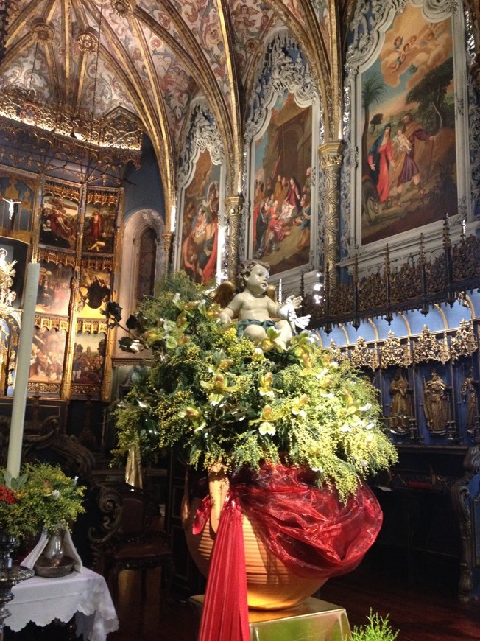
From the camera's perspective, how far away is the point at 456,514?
238 inches

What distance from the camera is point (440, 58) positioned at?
8500 millimetres

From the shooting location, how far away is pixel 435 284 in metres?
7.09

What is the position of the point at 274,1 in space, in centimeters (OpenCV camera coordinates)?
(66, -616, 1100)

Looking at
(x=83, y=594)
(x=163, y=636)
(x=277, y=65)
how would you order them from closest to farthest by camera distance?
(x=83, y=594)
(x=163, y=636)
(x=277, y=65)

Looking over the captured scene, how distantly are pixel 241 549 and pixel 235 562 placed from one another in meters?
0.05

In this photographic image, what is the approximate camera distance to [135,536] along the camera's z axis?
6082 mm

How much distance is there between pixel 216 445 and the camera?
2.19m

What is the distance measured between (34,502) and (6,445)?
392cm

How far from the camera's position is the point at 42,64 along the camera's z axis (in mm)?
15766

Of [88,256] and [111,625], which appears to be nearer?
[111,625]

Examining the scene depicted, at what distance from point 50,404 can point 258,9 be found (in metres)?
10.4

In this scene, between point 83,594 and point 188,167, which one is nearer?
point 83,594

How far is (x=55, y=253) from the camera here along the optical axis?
49.9 ft

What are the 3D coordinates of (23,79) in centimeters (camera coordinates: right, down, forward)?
(-599, -666, 1580)

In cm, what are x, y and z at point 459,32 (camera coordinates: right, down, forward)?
(317, -416, 822)

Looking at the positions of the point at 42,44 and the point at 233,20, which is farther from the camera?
the point at 42,44

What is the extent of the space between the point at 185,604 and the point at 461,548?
2927 millimetres

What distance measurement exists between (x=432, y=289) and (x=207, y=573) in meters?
5.68

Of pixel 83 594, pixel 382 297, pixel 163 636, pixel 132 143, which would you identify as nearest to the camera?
pixel 83 594

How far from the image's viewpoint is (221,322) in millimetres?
2738

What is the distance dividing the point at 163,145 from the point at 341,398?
47.0 feet

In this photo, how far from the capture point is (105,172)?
15.5 m
